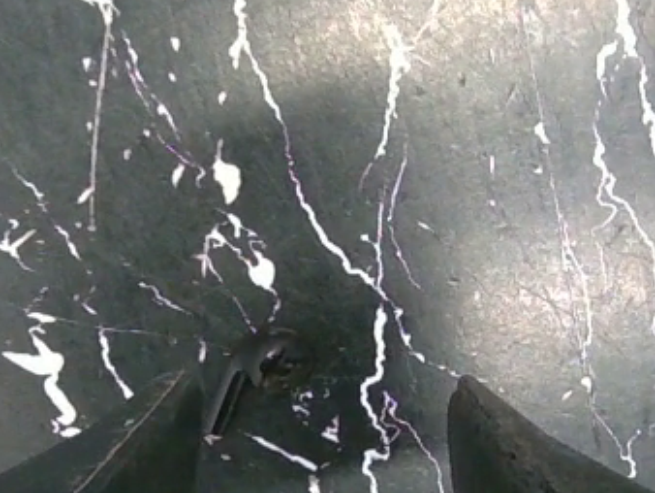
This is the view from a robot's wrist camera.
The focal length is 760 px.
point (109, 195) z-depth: 170 millimeters
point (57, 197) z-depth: 170 millimeters
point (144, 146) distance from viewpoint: 168 millimeters
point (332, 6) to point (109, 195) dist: 63 millimeters
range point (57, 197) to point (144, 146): 23 millimeters
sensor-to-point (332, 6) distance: 163 millimeters
